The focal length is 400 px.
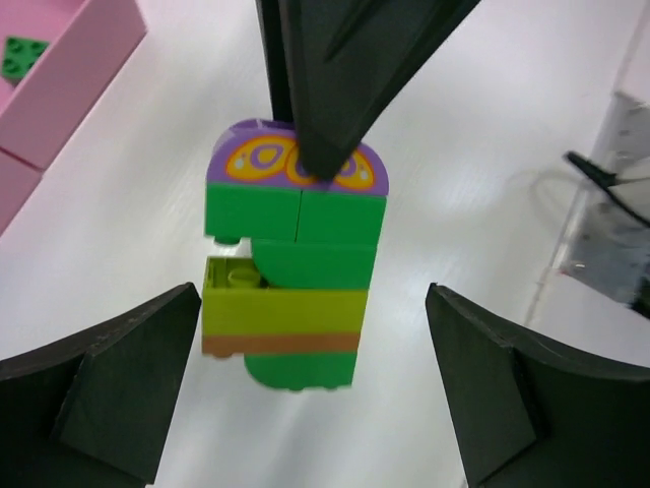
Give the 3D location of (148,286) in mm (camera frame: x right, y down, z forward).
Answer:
(-143, 33, 314)

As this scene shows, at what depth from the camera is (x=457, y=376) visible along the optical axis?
116mm

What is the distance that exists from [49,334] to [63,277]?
4.4 centimetres

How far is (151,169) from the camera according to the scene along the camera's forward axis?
0.324m

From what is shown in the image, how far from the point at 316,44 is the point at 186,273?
0.811 ft

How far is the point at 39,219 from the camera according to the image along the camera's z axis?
12.02 inches

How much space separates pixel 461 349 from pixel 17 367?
10.4cm

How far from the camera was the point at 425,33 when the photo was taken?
0.389ft

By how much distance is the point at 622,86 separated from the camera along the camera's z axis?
41.0 centimetres

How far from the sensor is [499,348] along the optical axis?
0.288ft

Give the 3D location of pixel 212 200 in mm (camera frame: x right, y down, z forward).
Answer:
(-37, -14, 128)

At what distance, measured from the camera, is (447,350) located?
12.5cm

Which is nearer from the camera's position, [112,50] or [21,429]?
[21,429]

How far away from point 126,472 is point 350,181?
10.5 cm

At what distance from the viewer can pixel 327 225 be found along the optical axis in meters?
0.139

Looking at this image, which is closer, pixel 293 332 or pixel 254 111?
pixel 293 332

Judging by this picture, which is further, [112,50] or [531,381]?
[112,50]

